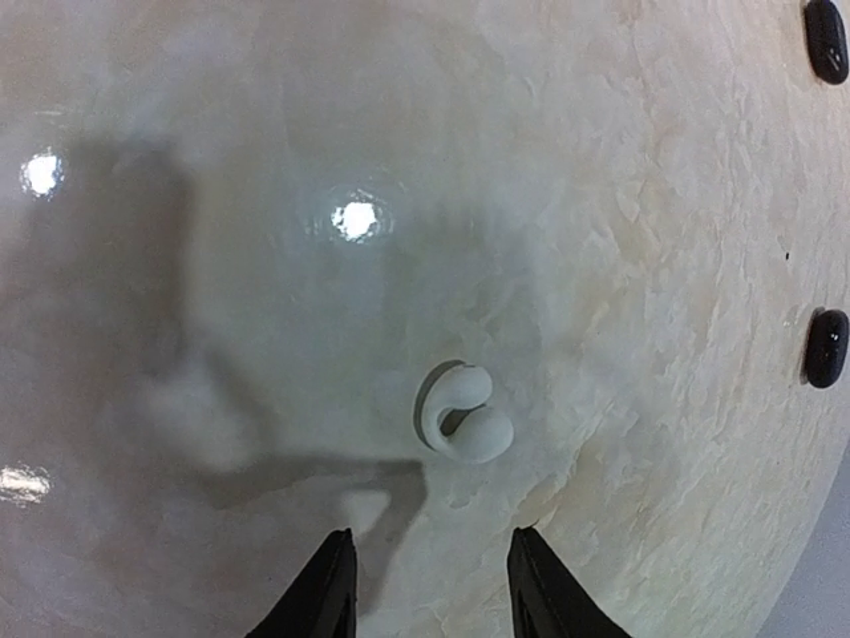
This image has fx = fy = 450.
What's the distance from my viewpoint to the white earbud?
4.6 inches
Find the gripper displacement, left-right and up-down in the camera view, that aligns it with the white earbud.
0.5 inches right, then 0.3 inches up
